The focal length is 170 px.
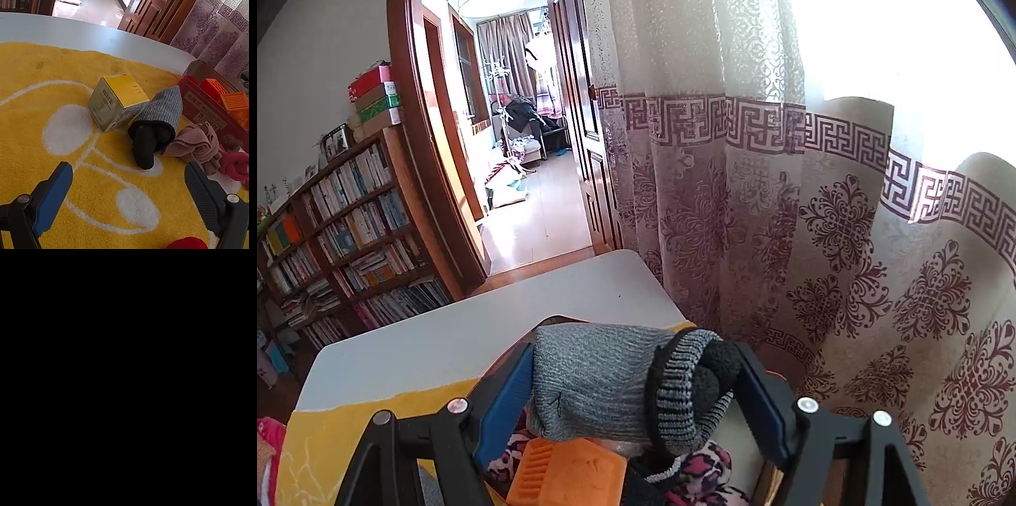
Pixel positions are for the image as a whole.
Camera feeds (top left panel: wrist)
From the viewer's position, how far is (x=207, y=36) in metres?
0.545

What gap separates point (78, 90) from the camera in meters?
0.234

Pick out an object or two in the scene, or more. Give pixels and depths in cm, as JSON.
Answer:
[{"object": "pink toy", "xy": [239, 167], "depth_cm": 21.8}, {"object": "yellow box", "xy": [117, 100], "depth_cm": 17.2}, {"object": "beige cloth", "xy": [195, 144], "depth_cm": 18.4}, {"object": "tin", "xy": [206, 111], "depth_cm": 26.9}, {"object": "grey-and-black sock", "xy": [156, 122], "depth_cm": 18.2}, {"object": "white table", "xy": [47, 30], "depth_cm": 31.8}]

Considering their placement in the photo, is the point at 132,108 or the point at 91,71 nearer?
the point at 132,108

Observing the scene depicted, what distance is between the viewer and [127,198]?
166mm

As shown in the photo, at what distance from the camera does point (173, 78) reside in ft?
1.224

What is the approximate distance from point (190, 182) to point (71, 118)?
152 mm

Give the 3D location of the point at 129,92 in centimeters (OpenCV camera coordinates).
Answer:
(0.5, -3.5, 18.6)

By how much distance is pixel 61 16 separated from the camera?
6.224 feet

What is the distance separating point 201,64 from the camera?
1.267ft

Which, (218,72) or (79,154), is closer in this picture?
(79,154)

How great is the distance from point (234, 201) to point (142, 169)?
0.134 metres

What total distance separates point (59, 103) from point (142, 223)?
17.0cm

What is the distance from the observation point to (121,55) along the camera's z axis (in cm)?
35.1

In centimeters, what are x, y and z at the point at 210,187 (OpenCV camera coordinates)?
(4.7, 3.5, 8.1)

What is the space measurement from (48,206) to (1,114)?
146 mm

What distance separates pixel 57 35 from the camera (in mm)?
317

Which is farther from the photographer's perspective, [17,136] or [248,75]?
[248,75]
